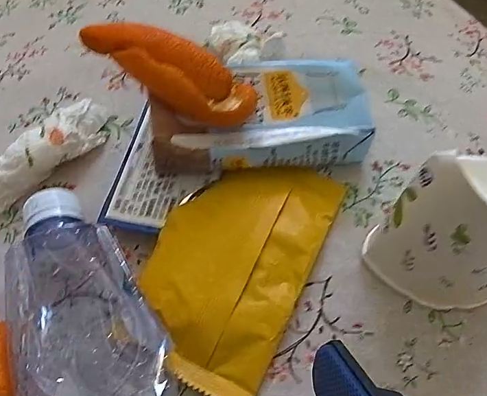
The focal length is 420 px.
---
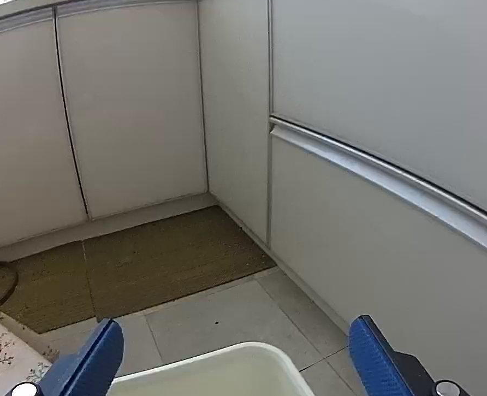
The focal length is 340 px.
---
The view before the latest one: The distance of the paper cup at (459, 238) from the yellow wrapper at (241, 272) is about 9.7 cm.
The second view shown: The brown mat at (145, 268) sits 88.1 cm from the camera.
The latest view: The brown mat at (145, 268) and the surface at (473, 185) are 80.2 cm apart.
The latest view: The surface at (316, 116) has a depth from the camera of 54.1 cm.
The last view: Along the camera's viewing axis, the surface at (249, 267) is 88.2 cm out.
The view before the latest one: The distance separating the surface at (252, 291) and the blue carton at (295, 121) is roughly 9.1 cm.
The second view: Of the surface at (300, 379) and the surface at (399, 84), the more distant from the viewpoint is the surface at (399, 84).
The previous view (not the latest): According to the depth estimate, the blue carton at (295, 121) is 22.0 cm from the camera.
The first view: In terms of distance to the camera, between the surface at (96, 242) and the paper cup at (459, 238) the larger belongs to the surface at (96, 242).
